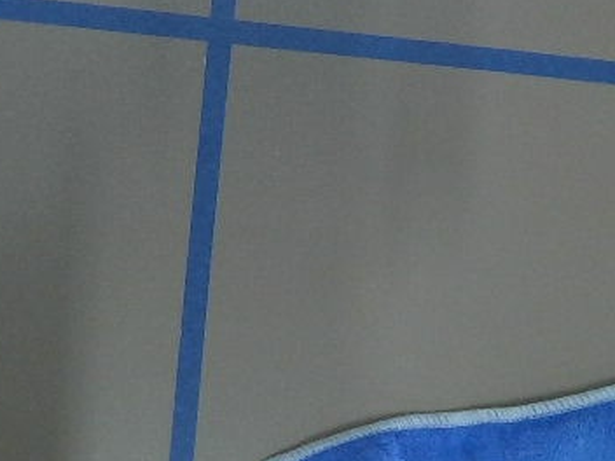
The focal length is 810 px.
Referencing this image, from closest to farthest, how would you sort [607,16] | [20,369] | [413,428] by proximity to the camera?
1. [20,369]
2. [413,428]
3. [607,16]

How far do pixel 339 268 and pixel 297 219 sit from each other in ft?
0.09

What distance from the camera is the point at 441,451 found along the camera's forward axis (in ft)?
1.12

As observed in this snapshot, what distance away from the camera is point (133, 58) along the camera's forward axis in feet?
1.09

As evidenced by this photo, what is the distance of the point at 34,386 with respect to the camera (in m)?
0.32

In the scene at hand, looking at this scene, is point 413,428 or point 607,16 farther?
point 607,16

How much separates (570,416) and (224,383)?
148 mm

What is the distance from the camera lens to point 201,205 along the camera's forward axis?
1.091 feet

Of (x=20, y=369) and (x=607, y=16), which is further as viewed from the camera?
(x=607, y=16)

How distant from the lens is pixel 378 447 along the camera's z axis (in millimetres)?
334

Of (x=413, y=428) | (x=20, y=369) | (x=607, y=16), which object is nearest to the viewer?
(x=20, y=369)

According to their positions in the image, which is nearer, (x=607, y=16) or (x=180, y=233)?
(x=180, y=233)

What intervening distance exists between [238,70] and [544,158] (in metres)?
0.14

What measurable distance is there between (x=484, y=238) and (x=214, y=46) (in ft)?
0.46

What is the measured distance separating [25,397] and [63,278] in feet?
0.17

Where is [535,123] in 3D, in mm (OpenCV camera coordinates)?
(97, -46, 355)

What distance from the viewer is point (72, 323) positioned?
0.32 metres

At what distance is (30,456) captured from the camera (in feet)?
1.04

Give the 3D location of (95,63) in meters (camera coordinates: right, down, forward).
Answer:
(-0.087, -0.068, 0.329)

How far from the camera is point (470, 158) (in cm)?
35.0

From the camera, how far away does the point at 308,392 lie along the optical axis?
1.103 ft

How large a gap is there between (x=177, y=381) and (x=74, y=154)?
0.10 metres

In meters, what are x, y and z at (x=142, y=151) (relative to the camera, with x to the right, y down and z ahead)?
(-0.068, -0.033, 0.330)
